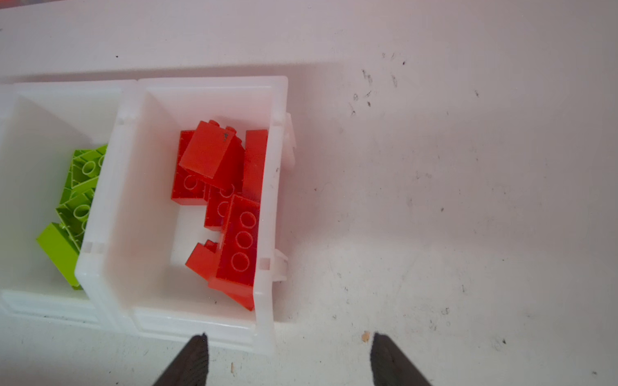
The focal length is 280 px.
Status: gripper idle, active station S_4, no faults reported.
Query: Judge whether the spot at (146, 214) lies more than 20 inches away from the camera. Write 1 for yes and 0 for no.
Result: 0
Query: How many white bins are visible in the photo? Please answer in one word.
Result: Two
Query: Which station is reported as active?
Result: Station S_4
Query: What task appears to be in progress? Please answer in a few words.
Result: Sorting toy bricks by colour
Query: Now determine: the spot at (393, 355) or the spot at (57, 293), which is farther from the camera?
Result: Of the spot at (393, 355) and the spot at (57, 293), the more distant from the viewpoint is the spot at (57, 293).
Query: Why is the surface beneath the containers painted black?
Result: The surface beneath the containers is not black; it is white or pale in colour.
